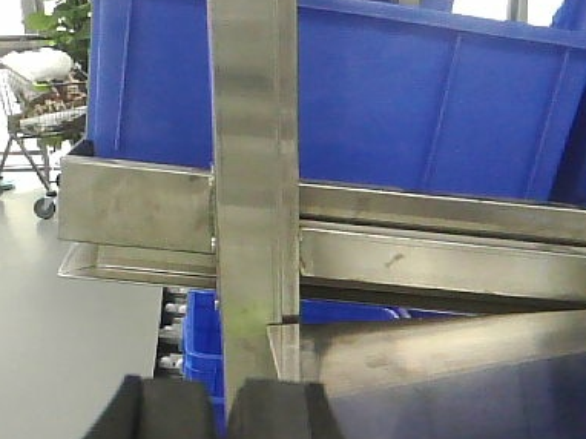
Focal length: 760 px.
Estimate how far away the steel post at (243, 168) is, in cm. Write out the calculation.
Physical size ≈ 6.1 cm
Edges: (214, 170), (298, 166)
Size in pixels = √((298 − 214)² + (170 − 166)²) = 84 px
Depth = focal length × physical size ÷ size in pixels = 760 × 6.1 ÷ 84 = 55.2 cm
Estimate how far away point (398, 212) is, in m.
0.609
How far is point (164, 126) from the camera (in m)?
0.661
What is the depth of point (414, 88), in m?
0.664
